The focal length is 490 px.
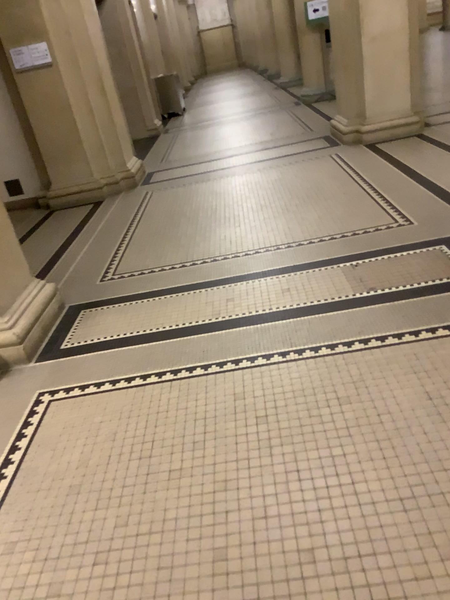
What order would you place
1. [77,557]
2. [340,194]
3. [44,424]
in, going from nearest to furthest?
[77,557] → [44,424] → [340,194]

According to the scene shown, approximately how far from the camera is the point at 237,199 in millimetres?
4977

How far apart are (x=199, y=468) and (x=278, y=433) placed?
341 millimetres

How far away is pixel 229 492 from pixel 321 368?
783 mm

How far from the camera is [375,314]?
8.53ft

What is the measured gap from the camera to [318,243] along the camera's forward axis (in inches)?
143

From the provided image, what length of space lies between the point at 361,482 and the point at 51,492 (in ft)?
3.79

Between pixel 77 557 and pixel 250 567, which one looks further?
pixel 77 557

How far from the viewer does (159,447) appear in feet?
6.61

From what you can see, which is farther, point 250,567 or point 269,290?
point 269,290

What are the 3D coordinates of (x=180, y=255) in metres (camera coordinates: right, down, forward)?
(-0.35, -0.30, 3.94)

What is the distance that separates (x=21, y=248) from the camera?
14.7 feet

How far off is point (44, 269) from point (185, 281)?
5.05 feet

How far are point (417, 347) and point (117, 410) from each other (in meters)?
1.42

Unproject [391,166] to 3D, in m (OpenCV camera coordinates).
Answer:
(1.69, -1.28, 4.97)

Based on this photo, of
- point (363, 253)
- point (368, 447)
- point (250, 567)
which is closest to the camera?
point (250, 567)

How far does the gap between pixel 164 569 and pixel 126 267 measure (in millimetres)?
2671

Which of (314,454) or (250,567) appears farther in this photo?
(314,454)

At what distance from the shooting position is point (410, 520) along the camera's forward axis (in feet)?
4.97

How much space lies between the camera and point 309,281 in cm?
311

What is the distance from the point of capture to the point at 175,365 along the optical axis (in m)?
2.53

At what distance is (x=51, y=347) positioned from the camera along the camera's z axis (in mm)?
2959

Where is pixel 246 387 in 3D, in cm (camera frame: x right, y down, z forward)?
(10, 43, 226)
